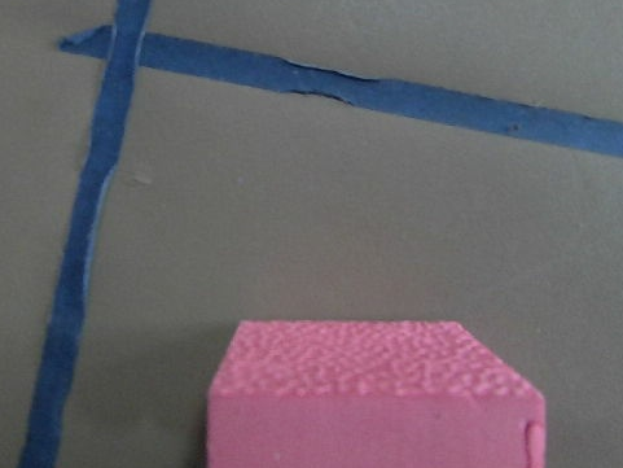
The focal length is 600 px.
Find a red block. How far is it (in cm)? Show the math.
Pixel: (316, 401)
Endpoints: (209, 401), (543, 401)
Span in pixels = 543 − 209 = 334 px
Actual span ≈ 6.5 cm
Distance = focal length × actual span / span in pixels = 600 × 6.5 / 334 = 11.7 cm
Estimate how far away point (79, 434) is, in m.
0.170
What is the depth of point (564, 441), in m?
0.172
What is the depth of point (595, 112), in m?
0.176
